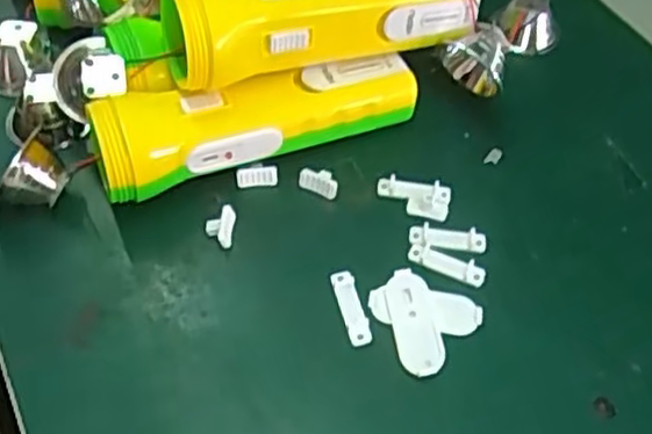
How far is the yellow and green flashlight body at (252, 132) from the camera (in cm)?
40.0
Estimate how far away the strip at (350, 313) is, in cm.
36.0
